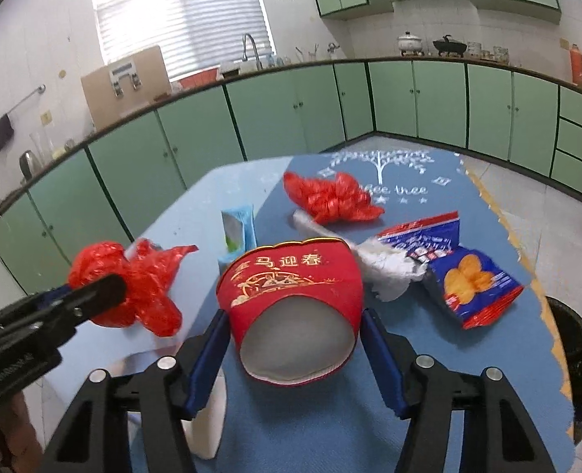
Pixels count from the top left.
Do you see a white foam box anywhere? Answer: No.
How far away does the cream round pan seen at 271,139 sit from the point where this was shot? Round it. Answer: This image doesn't seem to have a cream round pan in it.
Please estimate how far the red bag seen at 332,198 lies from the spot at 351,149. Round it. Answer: Straight-line distance, the red bag seen at 332,198 to the spot at 351,149: 194 cm.
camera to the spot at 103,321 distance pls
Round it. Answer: The distance between the lens and the spot at 103,321 is 12 cm.
